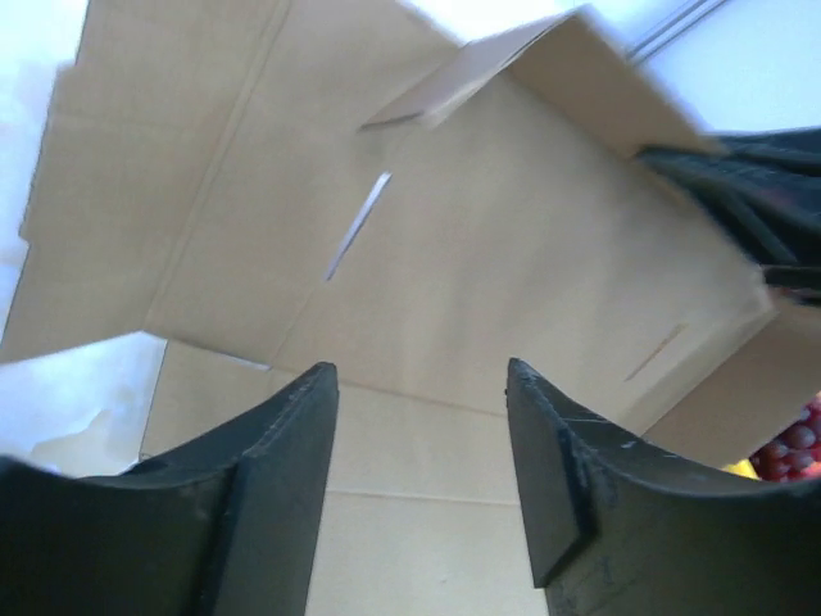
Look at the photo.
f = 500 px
<question>Left or right of the claw is the cardboard located at 209,172?</question>
<answer>Left, as far as I can tell.</answer>
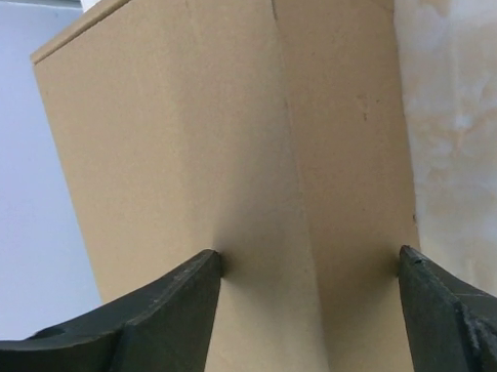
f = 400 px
<question>Left or right of the claw is the cardboard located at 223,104?</question>
<answer>Left, as far as I can tell.</answer>
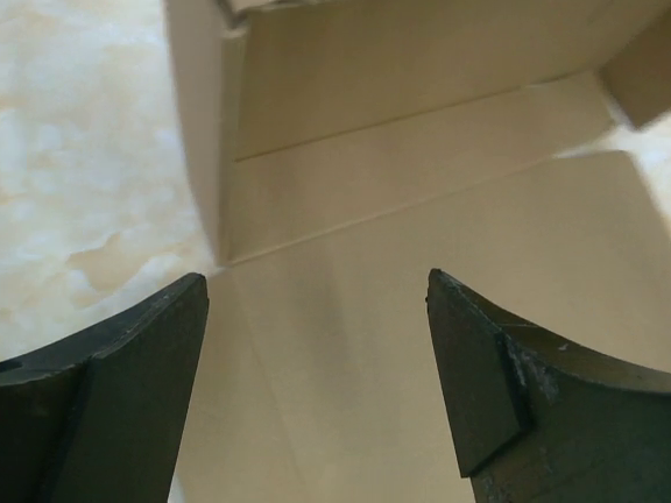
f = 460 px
<question>Left or right of the claw is the box located at 359,160?</question>
<answer>Right, as far as I can tell.</answer>
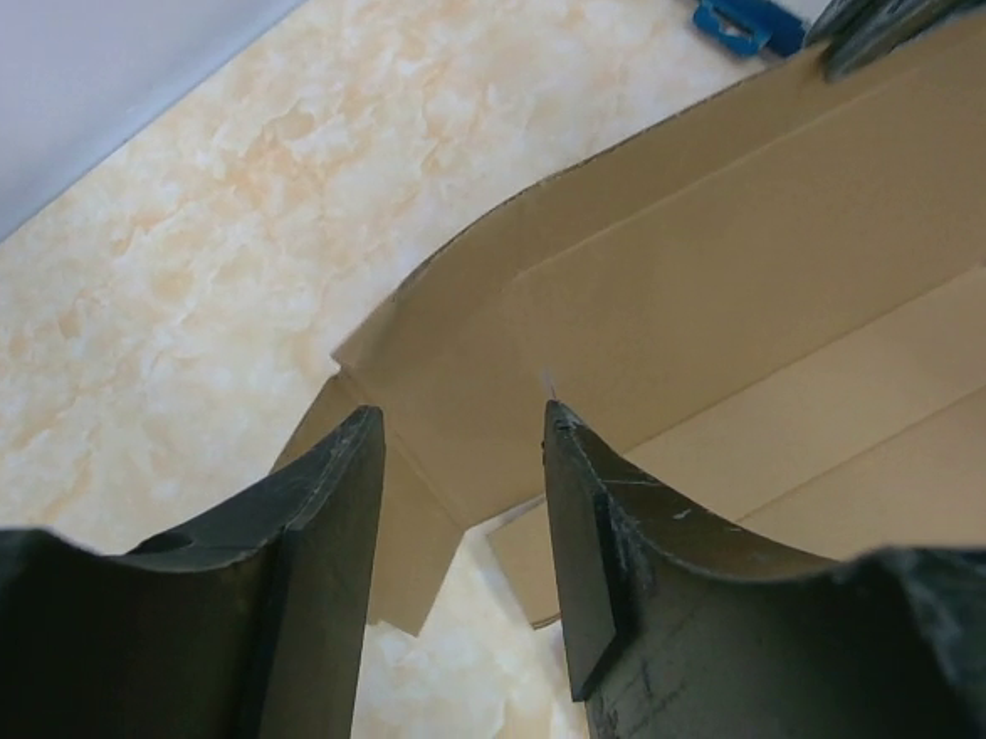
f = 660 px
<question>Left or right of the claw is the cardboard located at 753,239?</question>
<answer>Right, as far as I can tell.</answer>
